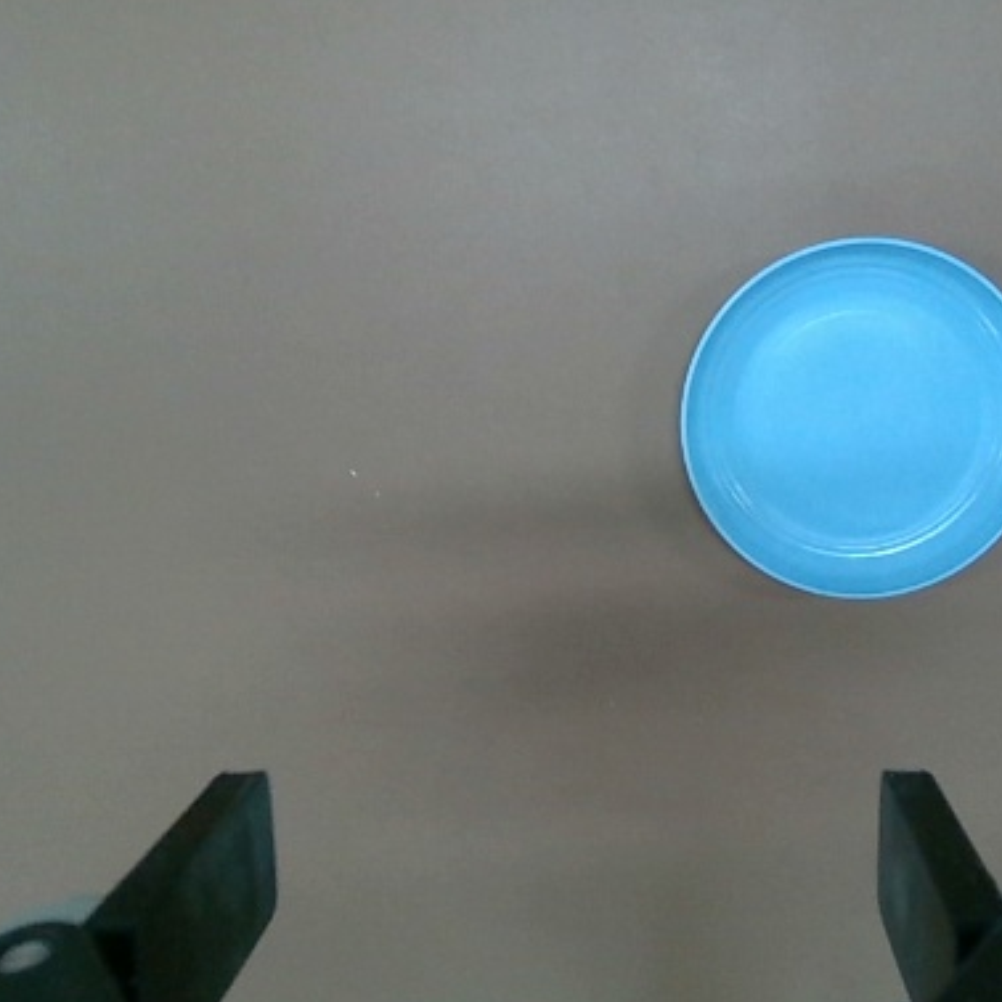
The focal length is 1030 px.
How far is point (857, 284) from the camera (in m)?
0.56
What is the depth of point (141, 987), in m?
0.11
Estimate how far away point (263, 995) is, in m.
0.63
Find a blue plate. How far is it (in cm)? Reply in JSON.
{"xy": [862, 388], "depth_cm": 56.6}
